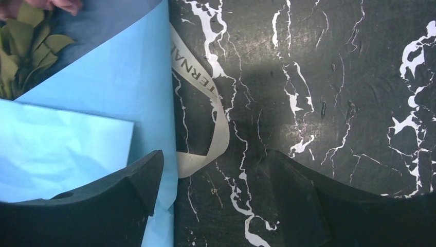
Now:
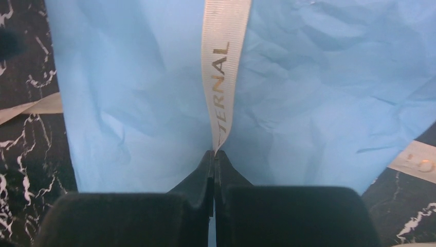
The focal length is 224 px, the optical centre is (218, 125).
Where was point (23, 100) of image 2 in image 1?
out of view
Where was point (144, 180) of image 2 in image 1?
hidden
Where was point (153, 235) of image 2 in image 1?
on the gripper
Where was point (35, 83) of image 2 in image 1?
out of view
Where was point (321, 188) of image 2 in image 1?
on the gripper
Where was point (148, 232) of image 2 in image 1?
on the gripper
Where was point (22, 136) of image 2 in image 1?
out of view
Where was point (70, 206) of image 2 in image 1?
on the gripper
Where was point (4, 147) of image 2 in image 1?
out of view
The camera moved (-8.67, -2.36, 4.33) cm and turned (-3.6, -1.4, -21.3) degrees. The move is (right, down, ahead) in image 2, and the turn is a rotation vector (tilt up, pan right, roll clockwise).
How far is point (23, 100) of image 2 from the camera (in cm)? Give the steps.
In image 1: out of view, so can't triangulate
Depth by eye ≈ 21.2 cm
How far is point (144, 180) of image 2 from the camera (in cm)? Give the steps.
In image 1: hidden, so can't triangulate
Depth by eye ≈ 17.7 cm
